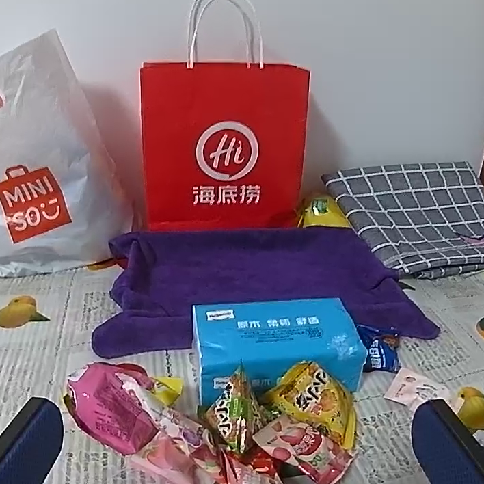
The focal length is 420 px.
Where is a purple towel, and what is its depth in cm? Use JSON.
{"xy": [175, 271], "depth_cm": 56.0}
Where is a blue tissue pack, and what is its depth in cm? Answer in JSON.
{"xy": [262, 336], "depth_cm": 37.2}
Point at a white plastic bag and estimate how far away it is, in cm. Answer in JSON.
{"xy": [23, 166], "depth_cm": 44.3}
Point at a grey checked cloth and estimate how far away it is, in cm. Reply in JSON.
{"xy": [429, 219], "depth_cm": 65.1}
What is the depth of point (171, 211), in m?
0.576
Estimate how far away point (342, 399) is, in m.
0.347
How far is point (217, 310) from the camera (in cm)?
40.2
